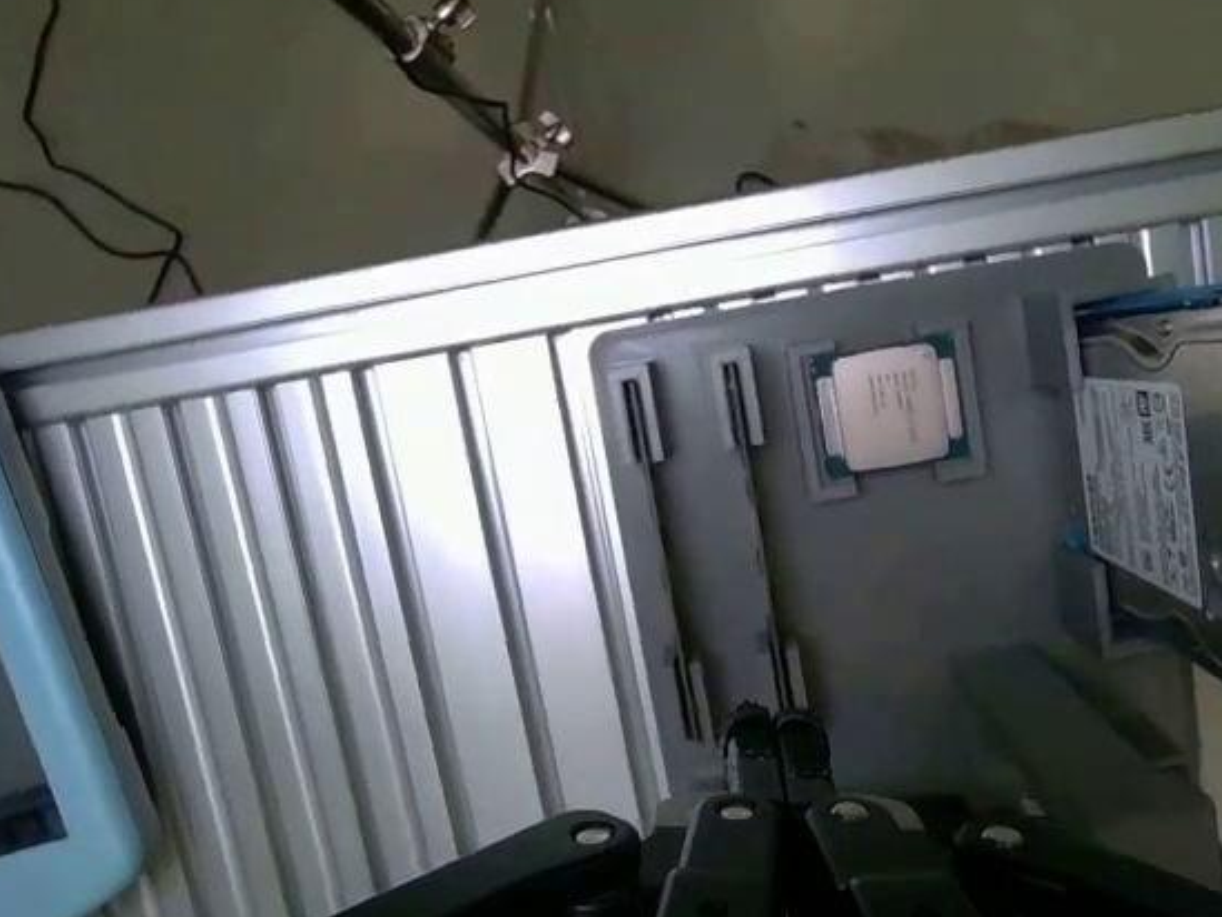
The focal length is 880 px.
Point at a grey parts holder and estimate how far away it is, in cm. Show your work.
Pixel: (797, 584)
Edges: (864, 289), (944, 786)
Size in the image = √((944 − 864)² + (786 − 289)²) = 503 px
Physical size ≈ 19.4 cm
Depth = focal length × physical size ÷ size in the image = 880 × 19.4 ÷ 503 = 33.9 cm
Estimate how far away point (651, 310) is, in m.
0.333
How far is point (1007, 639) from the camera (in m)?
0.334
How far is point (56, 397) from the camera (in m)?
0.346
